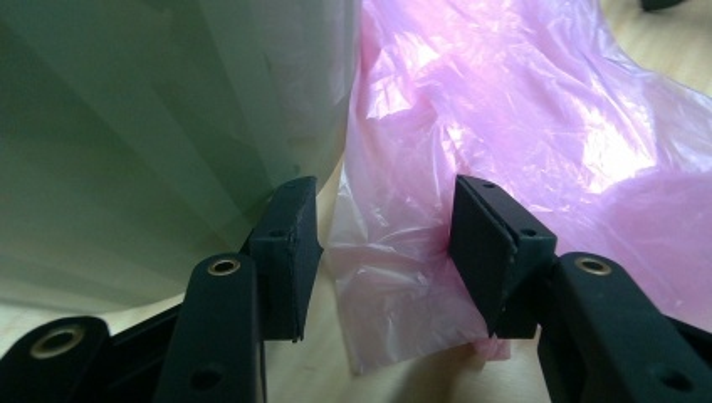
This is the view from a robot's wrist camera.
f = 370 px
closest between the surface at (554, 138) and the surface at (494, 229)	The surface at (494, 229)
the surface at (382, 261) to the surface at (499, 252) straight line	3 centimeters
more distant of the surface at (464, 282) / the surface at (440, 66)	The surface at (440, 66)
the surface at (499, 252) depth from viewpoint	8 centimeters
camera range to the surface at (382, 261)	10 centimeters
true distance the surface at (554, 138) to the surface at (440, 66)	5 centimeters
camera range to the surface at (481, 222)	8 centimeters
